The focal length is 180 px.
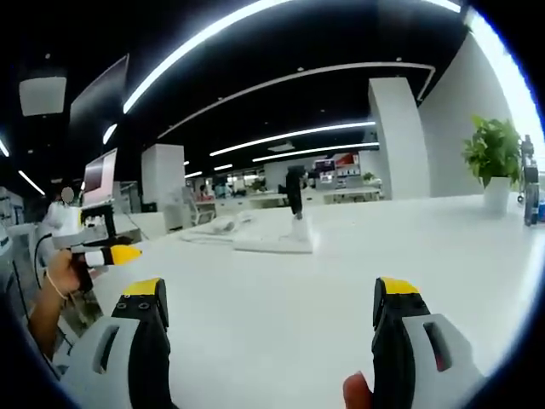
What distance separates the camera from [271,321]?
0.572 ft

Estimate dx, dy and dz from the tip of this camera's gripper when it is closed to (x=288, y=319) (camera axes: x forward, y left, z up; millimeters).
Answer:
(49, -9, -77)

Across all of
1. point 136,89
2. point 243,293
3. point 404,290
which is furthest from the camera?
point 136,89

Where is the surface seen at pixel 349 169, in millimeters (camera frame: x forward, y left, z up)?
(4639, -2199, 969)

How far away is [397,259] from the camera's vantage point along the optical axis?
0.26 metres

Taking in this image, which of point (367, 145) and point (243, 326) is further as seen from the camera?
point (367, 145)

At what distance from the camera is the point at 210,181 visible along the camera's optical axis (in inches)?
206.30

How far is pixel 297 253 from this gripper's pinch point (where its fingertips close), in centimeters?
25.6

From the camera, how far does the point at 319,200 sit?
8.110 ft

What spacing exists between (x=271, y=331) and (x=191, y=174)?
19.152 feet

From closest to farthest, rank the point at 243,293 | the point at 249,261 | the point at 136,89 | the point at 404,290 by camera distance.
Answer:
1. the point at 404,290
2. the point at 243,293
3. the point at 249,261
4. the point at 136,89

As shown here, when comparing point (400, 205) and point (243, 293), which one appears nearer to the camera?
point (243, 293)

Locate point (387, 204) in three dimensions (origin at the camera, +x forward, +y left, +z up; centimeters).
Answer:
(85.2, -64.5, -0.1)

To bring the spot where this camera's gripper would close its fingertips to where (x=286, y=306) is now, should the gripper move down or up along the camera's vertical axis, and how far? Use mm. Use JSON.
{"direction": "down", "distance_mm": 74}

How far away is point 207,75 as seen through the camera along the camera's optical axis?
7.477ft

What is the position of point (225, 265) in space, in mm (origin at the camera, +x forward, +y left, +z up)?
(348, 94, -127)

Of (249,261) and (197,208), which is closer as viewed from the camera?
(249,261)

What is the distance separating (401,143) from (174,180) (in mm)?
5022

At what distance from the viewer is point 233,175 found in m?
5.27

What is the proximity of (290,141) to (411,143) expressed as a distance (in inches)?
132.95

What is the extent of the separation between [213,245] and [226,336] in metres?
0.37

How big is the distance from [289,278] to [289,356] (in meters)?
0.15

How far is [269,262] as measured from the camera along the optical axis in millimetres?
350

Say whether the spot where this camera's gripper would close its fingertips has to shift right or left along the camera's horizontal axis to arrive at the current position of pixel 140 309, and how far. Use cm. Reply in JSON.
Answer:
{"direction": "left", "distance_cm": 7.5}

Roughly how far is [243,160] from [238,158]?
15.6cm

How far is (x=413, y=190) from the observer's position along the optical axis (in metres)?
2.19

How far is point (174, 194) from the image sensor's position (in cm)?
414.9
